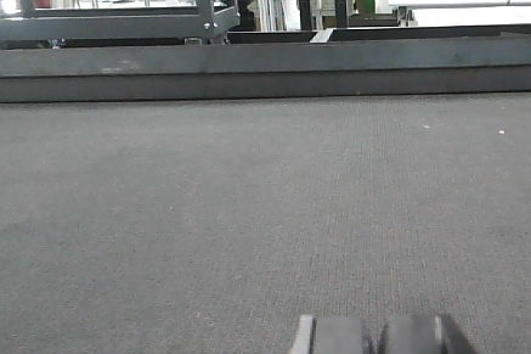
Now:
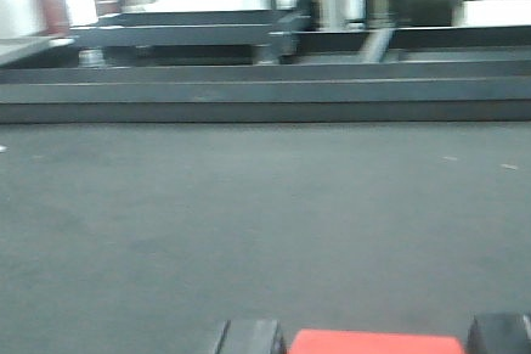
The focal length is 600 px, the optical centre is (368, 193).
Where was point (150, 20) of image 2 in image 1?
[58, 14]
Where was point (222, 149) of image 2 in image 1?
[136, 125]
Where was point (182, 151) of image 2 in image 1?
[83, 128]
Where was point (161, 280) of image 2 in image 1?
[29, 272]
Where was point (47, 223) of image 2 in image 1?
out of view
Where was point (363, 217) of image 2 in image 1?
[326, 188]
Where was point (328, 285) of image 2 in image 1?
[285, 267]
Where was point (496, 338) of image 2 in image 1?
on the gripper
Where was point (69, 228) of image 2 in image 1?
out of view
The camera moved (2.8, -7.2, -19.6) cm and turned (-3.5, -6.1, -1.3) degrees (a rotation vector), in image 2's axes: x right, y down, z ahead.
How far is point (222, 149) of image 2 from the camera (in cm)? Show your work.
In image 1: (136, 125)
Lens distortion: small
Corrected for the turn = (136, 125) rotated by (3.5, 6.1, 1.3) degrees = (207, 86)
Disparity in y = 86 - 149 = -63 px
Pixels from centre = 86 - 193 = -107 px
Depth = (focal length * move down - pixels from centre * move ahead) / disparity = (600 * (-7.2) - (-107) * (-19.6)) / (-63) = (-4320 - 2097.2) / (-63) = -6417.2 / (-63) = 101.9 cm
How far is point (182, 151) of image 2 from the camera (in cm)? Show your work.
In image 1: (83, 128)
Lens distortion: small
Corrected for the turn = (83, 128) rotated by (3.5, 6.1, 1.3) degrees = (158, 89)
Disparity in y = 89 - 151 = -62 px
Pixels from centre = 89 - 193 = -104 px
Depth = (focal length * move down - pixels from centre * move ahead) / disparity = (600 * (-7.2) - (-104) * (-19.6)) / (-62) = (-4320 - 2038.4) / (-62) = -6358.4 / (-62) = 102.6 cm
